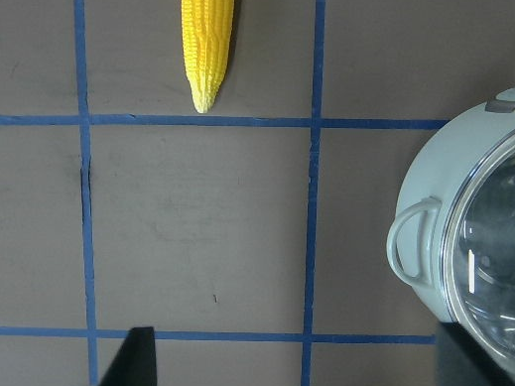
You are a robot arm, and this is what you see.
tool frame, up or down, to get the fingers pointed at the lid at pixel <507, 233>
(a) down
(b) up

a

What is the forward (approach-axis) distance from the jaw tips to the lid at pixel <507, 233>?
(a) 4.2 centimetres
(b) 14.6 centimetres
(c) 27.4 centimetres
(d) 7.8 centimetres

c

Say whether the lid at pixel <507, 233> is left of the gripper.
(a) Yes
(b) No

b

